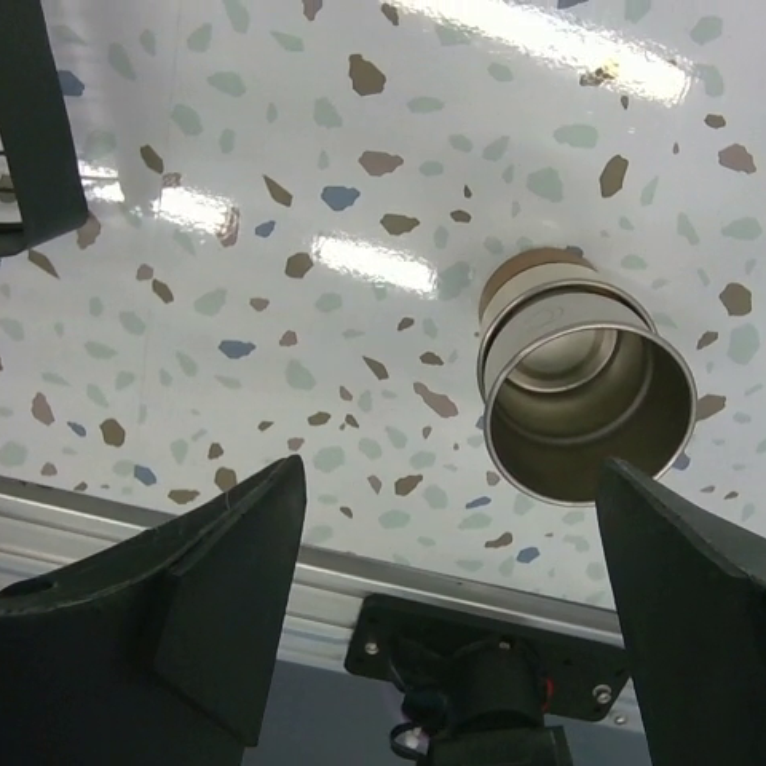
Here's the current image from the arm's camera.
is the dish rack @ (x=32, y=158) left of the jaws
Yes.
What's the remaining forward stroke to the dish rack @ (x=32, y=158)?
Around 0.156 m to go.
